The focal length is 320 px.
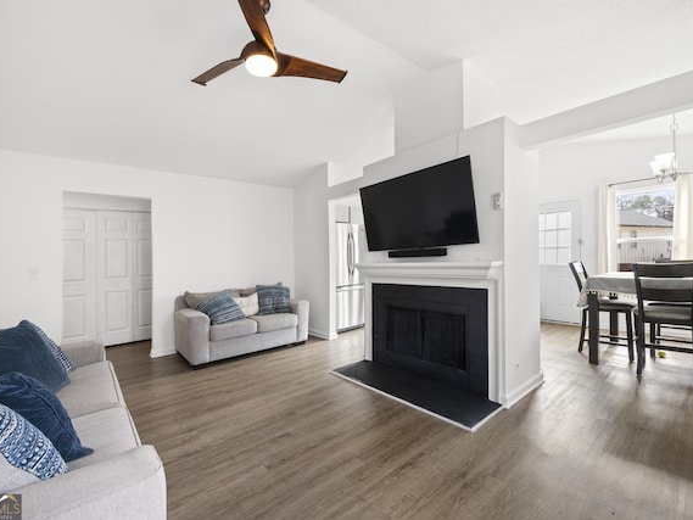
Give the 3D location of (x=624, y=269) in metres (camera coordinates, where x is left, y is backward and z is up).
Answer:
(-4.13, -5.01, -0.14)

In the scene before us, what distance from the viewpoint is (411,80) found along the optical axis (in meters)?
3.22

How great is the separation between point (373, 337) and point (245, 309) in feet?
5.94

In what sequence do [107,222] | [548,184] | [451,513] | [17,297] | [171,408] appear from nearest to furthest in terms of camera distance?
[451,513] → [171,408] → [17,297] → [107,222] → [548,184]

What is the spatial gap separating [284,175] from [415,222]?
103 inches

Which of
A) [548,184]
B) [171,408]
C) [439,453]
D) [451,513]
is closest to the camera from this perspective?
[451,513]

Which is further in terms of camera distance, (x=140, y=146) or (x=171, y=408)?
(x=140, y=146)

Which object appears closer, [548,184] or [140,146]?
[140,146]

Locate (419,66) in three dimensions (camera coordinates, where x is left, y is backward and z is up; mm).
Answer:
(-668, -3024, 1794)

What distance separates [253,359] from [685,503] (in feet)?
11.6

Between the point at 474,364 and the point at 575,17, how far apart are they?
2660mm

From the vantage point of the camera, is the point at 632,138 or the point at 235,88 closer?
the point at 235,88

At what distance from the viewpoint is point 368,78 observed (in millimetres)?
3106

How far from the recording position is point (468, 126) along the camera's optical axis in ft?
9.68

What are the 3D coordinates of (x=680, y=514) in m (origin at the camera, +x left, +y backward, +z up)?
(-1.50, -1.53, -1.15)

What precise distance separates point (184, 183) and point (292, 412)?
341 centimetres

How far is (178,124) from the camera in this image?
10.8 feet

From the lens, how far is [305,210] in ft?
17.1

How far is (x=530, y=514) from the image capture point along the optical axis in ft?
5.01

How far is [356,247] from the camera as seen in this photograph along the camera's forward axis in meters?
5.17

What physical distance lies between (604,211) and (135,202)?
6.94 meters

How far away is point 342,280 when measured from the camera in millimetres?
4986

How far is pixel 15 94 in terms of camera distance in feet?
8.31
